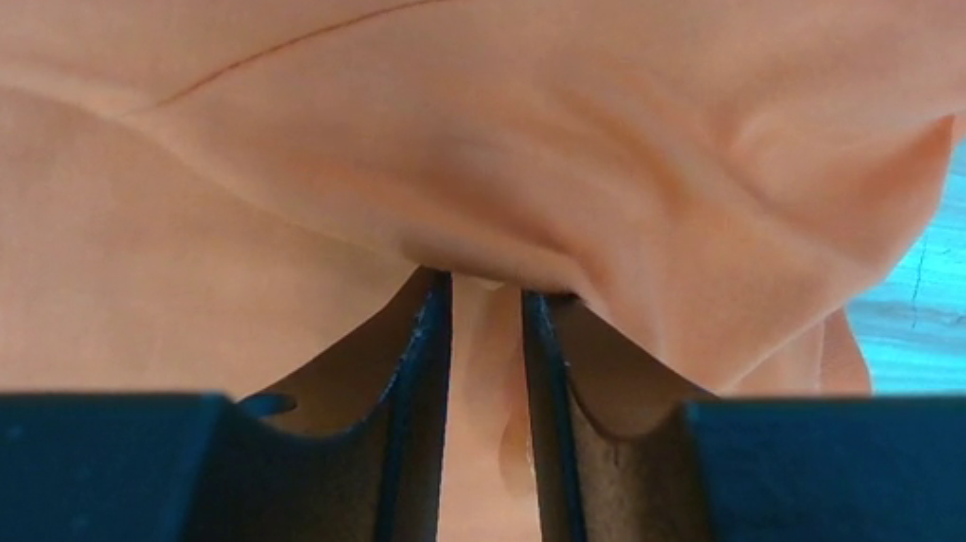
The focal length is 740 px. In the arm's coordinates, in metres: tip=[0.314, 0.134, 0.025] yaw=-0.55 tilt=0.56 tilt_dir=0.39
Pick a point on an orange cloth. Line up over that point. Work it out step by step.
Orange cloth: pixel (627, 16)
Spot straight below the gripper: (486, 273)
Error right in the image ≈ 0.031 m
Error up in the image ≈ 0.049 m
Image right, in the arm's axes = (cos(yaw), sin(yaw)) = (cos(-0.55), sin(-0.55)) = (0.853, -0.523)
Image up, in the arm's axes = (-sin(yaw), cos(yaw)) = (0.523, 0.853)
Move = error right × image right + error up × image up = 0.031 × (0.853, -0.523) + 0.049 × (0.523, 0.853) = (0.052, 0.026) m
Target = tip + move = (0.314, 0.134) + (0.052, 0.026) = (0.366, 0.160) m
Distance to move = √(0.052² + 0.026²) = 0.058 m
Lined up already (within 0.02 m)? 0.058 ≥ 0.02, so no
